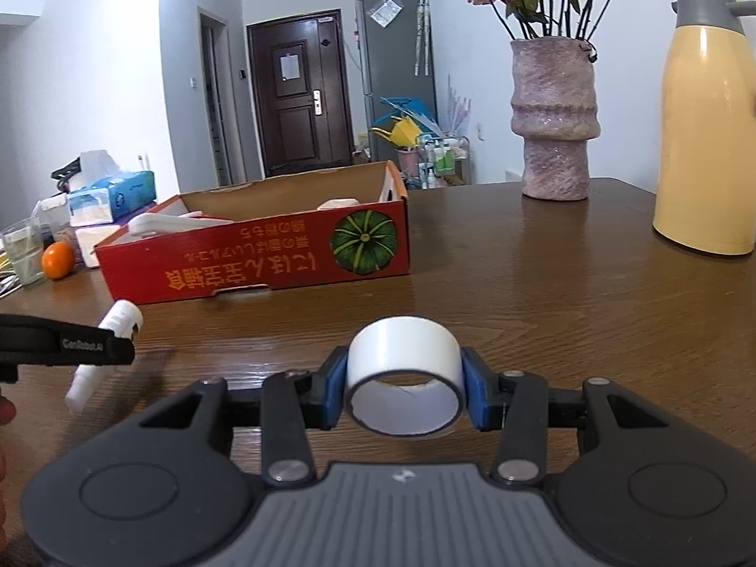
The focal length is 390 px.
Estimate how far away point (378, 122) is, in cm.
279.4
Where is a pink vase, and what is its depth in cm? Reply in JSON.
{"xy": [554, 101], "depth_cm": 47.5}
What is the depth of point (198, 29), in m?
2.684
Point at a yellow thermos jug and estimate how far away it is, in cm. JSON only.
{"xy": [717, 103], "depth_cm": 27.7}
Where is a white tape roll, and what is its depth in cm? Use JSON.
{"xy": [399, 344], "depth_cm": 11.6}
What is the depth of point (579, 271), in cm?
33.4
